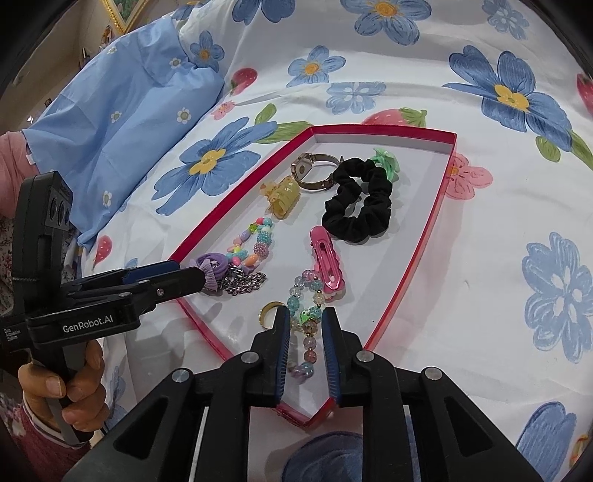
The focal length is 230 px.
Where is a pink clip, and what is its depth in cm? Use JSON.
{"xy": [326, 260], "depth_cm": 16.7}
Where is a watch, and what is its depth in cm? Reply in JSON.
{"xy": [315, 172], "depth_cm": 25.8}
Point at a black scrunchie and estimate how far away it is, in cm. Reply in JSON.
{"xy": [361, 208], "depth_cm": 17.7}
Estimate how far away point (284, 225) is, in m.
0.223
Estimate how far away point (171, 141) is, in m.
0.510
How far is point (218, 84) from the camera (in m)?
0.534
